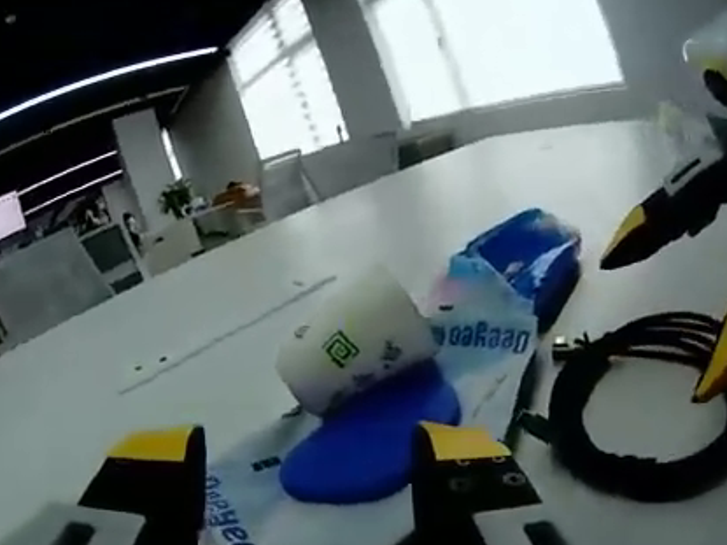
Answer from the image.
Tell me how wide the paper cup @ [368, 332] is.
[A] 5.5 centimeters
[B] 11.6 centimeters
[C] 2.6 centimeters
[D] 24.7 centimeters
[A]
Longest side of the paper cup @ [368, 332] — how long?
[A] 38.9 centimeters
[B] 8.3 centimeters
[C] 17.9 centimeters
[B]
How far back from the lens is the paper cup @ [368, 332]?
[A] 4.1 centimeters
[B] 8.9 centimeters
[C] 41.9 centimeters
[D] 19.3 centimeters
[D]
